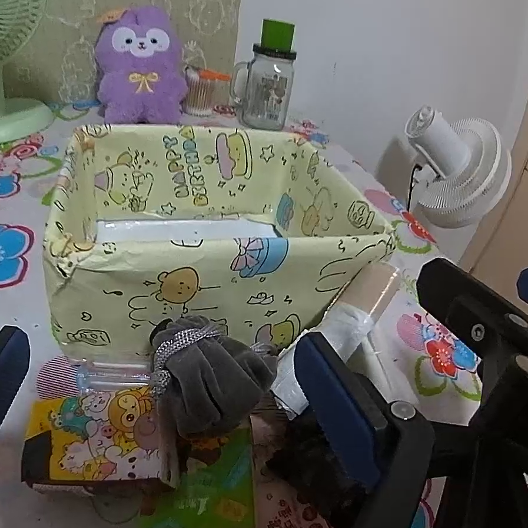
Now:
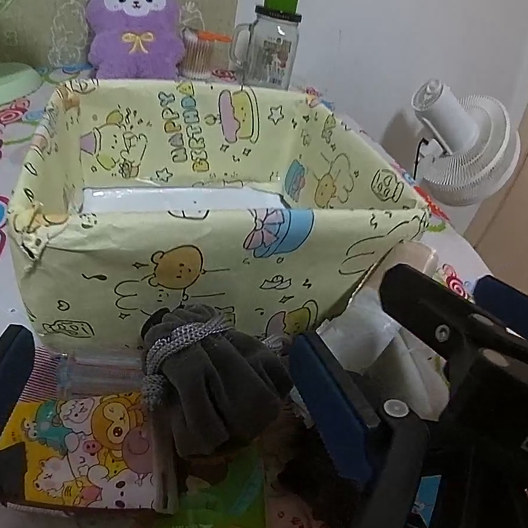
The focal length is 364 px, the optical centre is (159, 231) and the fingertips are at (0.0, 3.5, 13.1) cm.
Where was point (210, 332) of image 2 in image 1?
[204, 335]
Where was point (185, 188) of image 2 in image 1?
[187, 220]
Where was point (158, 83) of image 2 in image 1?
[163, 128]
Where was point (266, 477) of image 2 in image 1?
[255, 462]
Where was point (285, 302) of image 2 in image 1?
[270, 316]
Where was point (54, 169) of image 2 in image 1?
[75, 204]
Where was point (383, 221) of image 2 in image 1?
[350, 245]
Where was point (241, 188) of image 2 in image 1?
[237, 219]
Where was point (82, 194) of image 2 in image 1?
[95, 225]
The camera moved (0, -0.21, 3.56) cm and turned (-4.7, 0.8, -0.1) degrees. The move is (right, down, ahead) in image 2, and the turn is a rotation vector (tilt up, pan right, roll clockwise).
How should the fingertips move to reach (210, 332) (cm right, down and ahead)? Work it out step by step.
Same point in image 1: (204, 335)
Lens distortion: too large to triangulate
Estimated depth ≈ 12.4 cm
Right of the camera = (x - centre x) × depth / focal length = (210 - 159) × 12.4 / 364 = 1.7 cm
Down from the camera = (y - centre y) × depth / focal length = (332 - 231) × 12.4 / 364 = 3.4 cm
Offset = (right, down, depth) - fingertips = (1.7, 3.4, 12.4) - (0.0, 3.5, 13.1) = (1.7, -0.1, -0.7) cm
Would closing now pinch that exact spot? yes
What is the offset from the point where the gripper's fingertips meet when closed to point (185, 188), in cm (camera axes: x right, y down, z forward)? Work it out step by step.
Same point in image 1: (187, 220)
Lens distortion: small
Without the rotation = (187, 220) rotated by (4.7, -0.8, 0.1) degrees = (182, 190)
Disparity in x = 182 - 185 = -3 px, too small to triangulate
Estimated depth ≈ 28.3 cm
Right of the camera = (x - centre x) × depth / focal length = (185 - 159) × 28.3 / 364 = 2.0 cm
Down from the camera = (y - centre y) × depth / focal length = (188 - 231) × 28.3 / 364 = -3.3 cm
Offset = (right, down, depth) - fingertips = (2.0, -3.3, 28.3) - (0.0, 3.5, 13.1) = (2.0, -6.8, 15.2) cm
Would closing now pinch that exact spot? no
